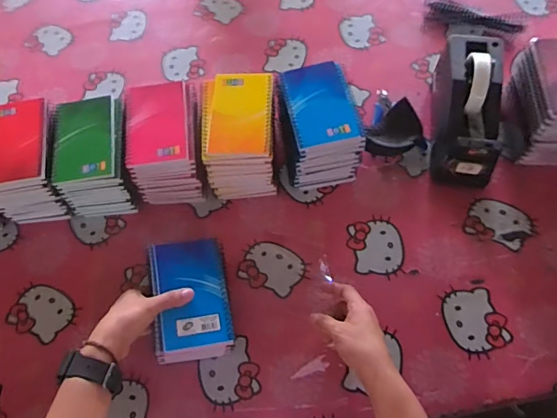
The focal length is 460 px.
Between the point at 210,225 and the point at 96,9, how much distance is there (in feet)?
1.66

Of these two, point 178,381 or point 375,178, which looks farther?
point 375,178

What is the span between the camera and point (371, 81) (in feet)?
2.49

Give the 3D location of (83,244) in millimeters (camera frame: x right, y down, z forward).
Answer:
(-283, 51, 644)

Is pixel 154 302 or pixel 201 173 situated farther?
pixel 201 173

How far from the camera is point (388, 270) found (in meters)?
0.62

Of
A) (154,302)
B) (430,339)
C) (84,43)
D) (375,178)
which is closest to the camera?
(154,302)

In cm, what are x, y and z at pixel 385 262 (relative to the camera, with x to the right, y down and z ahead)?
(14.4, 7.3, 62.8)

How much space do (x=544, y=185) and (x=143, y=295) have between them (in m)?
0.57

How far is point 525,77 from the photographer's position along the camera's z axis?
0.66 metres

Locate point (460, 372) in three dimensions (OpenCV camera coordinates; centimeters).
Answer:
(21.9, 19.8, 56.4)

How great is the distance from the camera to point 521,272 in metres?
0.61

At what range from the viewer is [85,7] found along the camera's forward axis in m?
0.84

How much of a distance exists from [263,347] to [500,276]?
32.4cm

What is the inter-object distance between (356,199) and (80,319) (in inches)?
16.44

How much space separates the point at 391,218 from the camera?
2.157ft

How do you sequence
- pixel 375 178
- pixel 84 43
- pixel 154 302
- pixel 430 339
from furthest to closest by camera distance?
pixel 84 43
pixel 375 178
pixel 430 339
pixel 154 302

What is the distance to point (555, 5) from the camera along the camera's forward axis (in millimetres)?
819

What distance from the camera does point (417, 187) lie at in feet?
2.22

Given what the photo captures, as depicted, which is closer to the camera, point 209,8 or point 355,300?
point 355,300

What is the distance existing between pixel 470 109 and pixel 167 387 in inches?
21.13

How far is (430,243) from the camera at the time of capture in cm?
64.0

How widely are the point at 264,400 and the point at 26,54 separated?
2.377 ft
